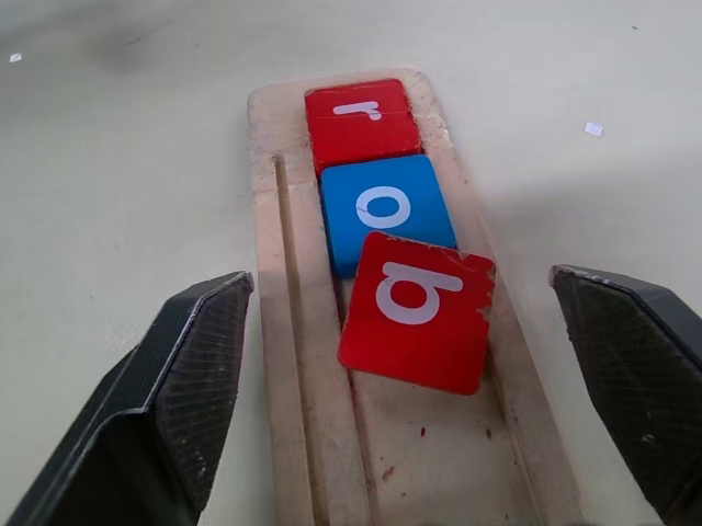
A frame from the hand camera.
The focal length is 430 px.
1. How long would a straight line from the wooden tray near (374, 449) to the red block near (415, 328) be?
roughly 2.7cm
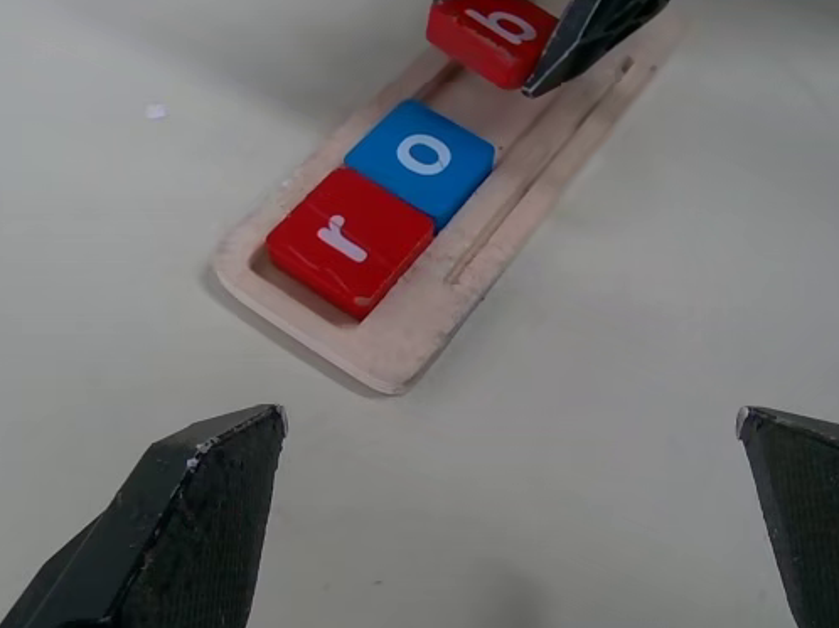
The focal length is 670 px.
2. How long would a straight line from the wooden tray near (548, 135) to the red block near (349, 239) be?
roughly 7.3cm
